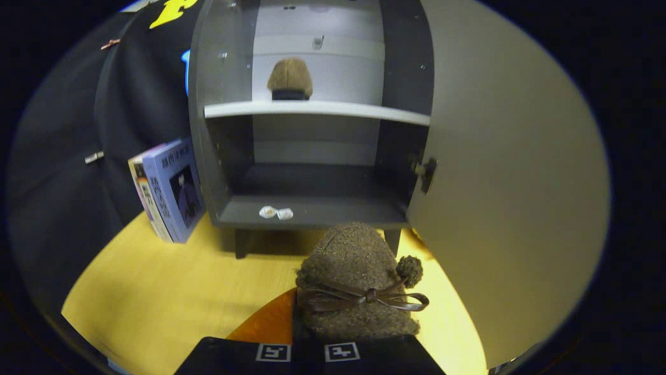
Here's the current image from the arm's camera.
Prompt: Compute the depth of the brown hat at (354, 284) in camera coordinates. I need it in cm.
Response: 11.1

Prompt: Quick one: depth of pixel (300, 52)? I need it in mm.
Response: 433

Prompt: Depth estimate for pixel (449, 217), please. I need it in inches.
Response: 9.7

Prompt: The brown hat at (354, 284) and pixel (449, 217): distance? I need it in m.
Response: 0.199

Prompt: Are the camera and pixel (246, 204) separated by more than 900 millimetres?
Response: no

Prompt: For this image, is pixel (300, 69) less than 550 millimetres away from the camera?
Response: yes

